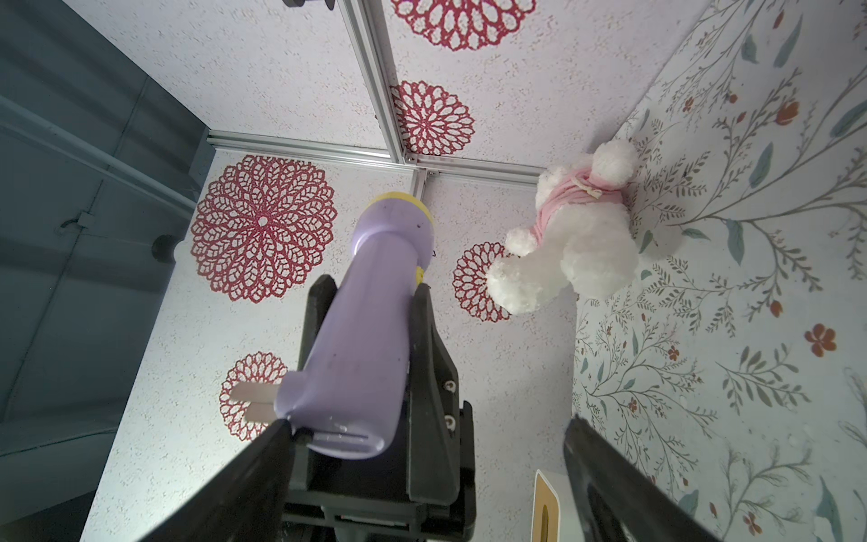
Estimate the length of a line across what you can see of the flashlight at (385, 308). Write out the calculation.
Actual span ≈ 10.8 cm
Endpoints: (317, 452), (429, 217)
Apparent span = √((429 - 317)² + (452 - 217)²) = 260 px
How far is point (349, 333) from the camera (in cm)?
10.5
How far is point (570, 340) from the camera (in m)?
0.633
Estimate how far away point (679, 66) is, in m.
0.356
